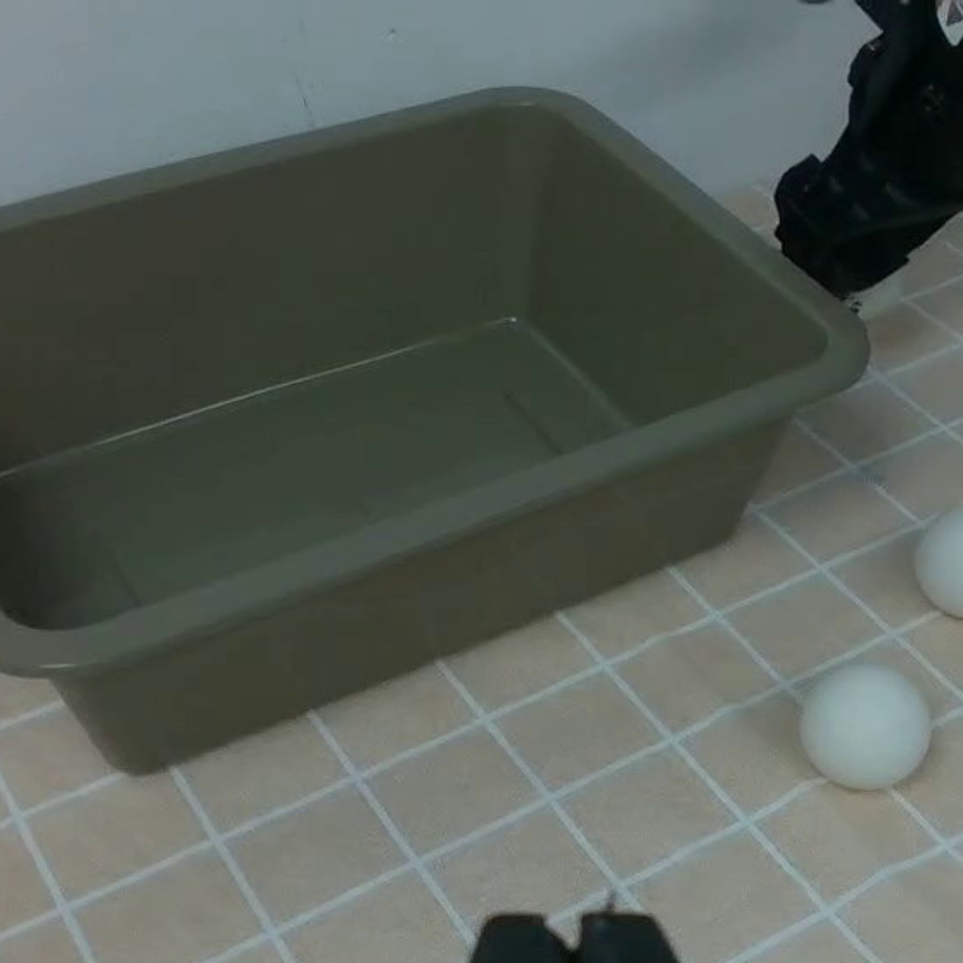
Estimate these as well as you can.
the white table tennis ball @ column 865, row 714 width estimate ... 3.9 cm
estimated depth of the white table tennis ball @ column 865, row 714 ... 48.4 cm
